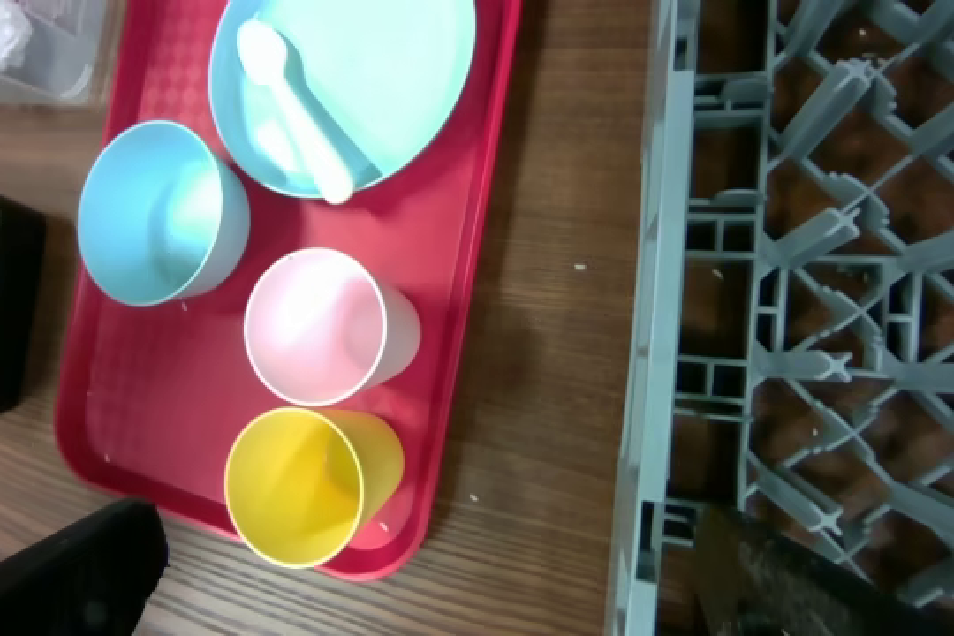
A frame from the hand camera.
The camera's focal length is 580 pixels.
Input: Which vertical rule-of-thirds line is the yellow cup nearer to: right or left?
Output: Left
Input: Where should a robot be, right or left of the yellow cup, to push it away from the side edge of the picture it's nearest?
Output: Left
